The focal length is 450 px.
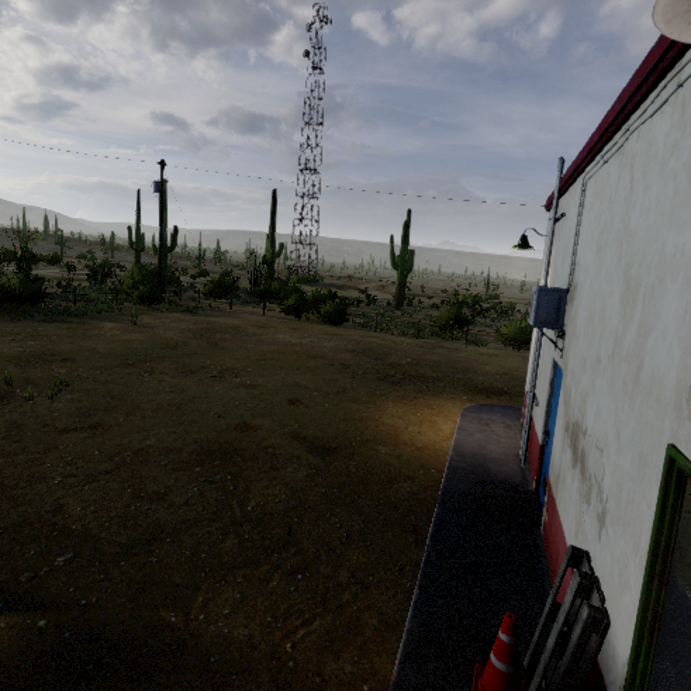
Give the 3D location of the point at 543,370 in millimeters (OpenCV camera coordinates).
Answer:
(3352, 413, 7694)

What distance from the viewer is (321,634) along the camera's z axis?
4249 millimetres

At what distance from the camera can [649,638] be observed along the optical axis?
249 cm

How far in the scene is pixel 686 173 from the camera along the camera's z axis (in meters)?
2.57

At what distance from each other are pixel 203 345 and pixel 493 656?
1465 centimetres

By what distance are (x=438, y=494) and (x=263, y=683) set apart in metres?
3.88

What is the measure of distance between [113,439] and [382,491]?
4.74 metres

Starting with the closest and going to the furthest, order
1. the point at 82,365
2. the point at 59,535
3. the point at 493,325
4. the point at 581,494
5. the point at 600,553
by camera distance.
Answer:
the point at 600,553
the point at 581,494
the point at 59,535
the point at 82,365
the point at 493,325

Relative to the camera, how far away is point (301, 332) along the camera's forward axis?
2232 cm

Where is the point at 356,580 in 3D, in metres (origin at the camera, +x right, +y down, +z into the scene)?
(0.12, 2.51, 4.98)

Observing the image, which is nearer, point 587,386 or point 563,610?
point 563,610

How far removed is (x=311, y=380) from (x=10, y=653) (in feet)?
30.1

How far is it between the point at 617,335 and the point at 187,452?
21.6ft

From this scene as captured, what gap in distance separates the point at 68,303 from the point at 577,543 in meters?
25.4

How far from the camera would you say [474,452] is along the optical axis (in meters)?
8.67

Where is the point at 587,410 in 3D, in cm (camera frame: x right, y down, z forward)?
(228, 60, 432)

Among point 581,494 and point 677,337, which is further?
point 581,494

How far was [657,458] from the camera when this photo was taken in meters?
2.56

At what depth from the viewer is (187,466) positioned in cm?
718

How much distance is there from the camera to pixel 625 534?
2.96 meters

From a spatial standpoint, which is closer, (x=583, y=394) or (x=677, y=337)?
(x=677, y=337)

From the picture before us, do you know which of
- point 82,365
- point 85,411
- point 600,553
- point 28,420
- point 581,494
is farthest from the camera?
point 82,365

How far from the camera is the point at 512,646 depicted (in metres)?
3.63
